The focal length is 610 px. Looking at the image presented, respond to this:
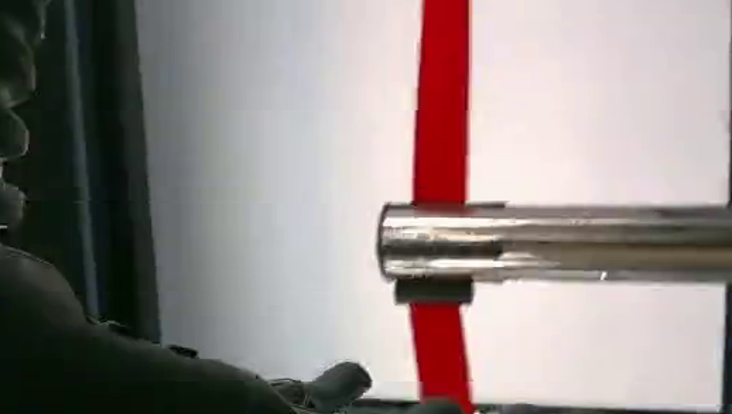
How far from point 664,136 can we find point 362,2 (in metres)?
1.35

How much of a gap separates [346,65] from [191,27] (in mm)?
756

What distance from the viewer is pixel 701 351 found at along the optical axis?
8.200 feet

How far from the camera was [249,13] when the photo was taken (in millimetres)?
2771

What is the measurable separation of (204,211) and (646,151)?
198.9 cm

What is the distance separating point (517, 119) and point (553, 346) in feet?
3.39

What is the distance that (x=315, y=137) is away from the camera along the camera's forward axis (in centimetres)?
272.9

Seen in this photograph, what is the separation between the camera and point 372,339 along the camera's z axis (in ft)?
9.02

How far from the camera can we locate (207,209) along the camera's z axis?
296.3cm

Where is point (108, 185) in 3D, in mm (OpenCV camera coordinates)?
(-1246, -96, 3156)

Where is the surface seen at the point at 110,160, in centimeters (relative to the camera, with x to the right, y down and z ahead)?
(-121.9, -21.8, 313.0)

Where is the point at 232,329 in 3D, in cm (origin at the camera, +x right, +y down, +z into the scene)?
(-63.1, 59.3, 298.6)

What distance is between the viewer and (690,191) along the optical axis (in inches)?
93.48

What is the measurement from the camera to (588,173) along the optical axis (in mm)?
2467

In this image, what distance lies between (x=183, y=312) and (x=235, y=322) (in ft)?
0.94

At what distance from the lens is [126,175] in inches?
121.85

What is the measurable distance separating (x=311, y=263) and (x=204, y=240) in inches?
21.79

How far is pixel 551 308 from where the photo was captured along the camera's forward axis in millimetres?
2656
